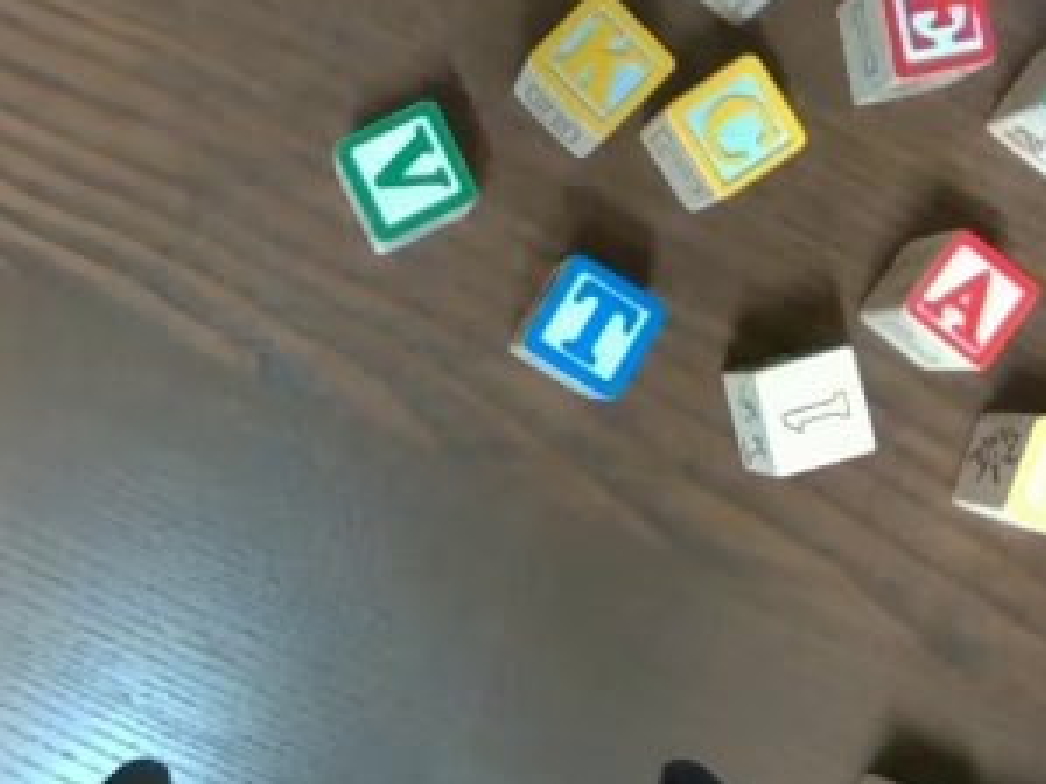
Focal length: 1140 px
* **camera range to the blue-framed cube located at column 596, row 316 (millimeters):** 308
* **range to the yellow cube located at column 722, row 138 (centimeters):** 30.7
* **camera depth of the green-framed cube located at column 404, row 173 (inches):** 12.0
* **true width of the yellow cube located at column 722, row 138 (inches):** 1.4
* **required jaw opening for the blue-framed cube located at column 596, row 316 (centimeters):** 3.2
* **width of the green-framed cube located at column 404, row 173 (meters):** 0.033
